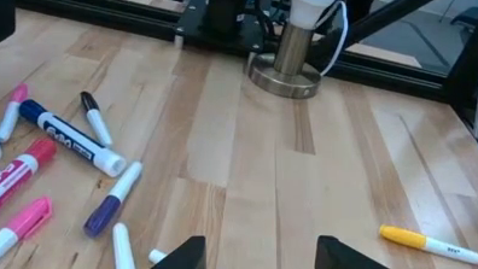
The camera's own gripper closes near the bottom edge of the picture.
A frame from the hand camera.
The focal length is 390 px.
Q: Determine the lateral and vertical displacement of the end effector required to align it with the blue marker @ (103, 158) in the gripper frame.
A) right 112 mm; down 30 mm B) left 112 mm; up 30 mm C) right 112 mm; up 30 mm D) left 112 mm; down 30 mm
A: D
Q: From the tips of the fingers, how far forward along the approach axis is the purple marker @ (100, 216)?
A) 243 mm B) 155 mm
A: B
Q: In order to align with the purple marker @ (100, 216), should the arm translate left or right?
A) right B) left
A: B
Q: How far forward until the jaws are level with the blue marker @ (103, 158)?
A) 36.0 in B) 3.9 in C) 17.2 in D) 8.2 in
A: D
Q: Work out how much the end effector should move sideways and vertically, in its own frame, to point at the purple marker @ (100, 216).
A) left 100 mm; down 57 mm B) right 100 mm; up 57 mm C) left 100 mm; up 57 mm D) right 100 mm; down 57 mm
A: A
